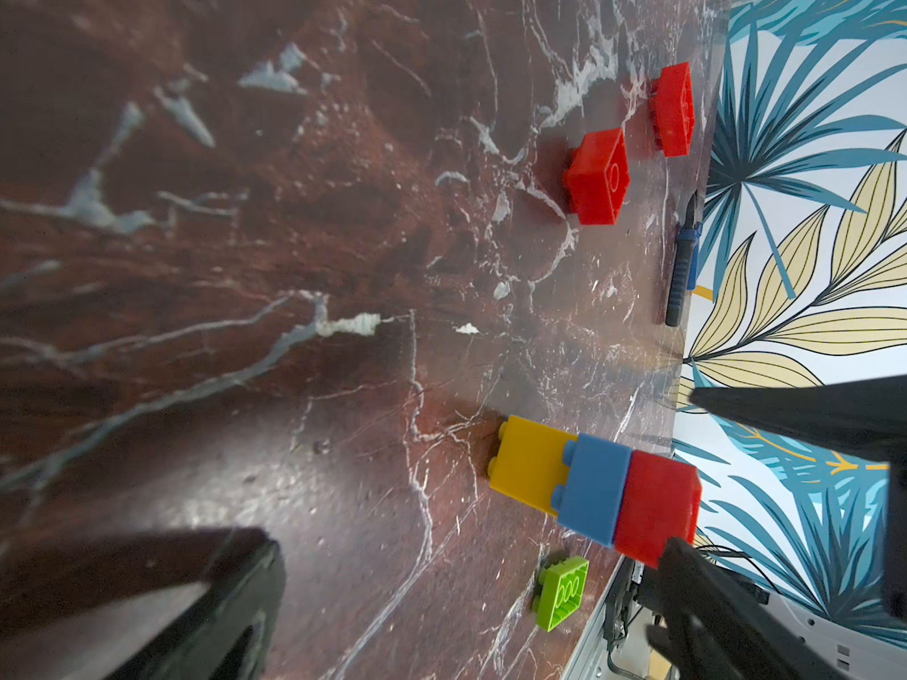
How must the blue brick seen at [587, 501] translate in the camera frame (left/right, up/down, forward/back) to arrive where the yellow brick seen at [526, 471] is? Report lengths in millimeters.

17 mm left, 1 mm up, 29 mm forward

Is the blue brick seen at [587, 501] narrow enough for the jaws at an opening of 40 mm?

yes

